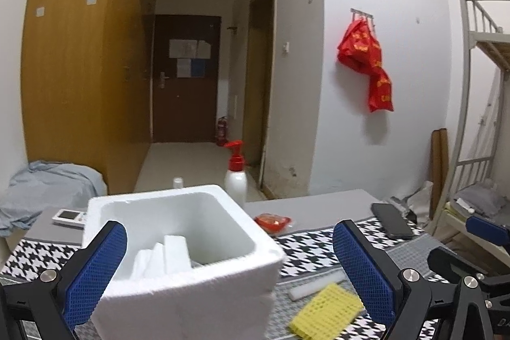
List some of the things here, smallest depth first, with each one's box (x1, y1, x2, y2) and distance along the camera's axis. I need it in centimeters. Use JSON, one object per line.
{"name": "white foam block", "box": [142, 242, 166, 278], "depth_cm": 25.5}
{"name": "white foam block", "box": [164, 235, 191, 274], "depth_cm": 26.8}
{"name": "white foam block", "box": [288, 270, 346, 301], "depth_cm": 32.7}
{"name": "white pump bottle", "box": [224, 140, 247, 208], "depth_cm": 43.7}
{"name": "white remote control", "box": [52, 209, 86, 229], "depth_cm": 46.2}
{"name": "black smartphone", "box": [371, 203, 414, 239], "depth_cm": 47.8}
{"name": "red snack packet", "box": [254, 213, 292, 234], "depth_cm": 49.9}
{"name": "red plastic bag", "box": [338, 18, 394, 113], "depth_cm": 122.6}
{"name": "brown door", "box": [153, 15, 221, 142], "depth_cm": 378.1}
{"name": "red fire extinguisher", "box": [215, 117, 227, 147], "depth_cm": 389.4}

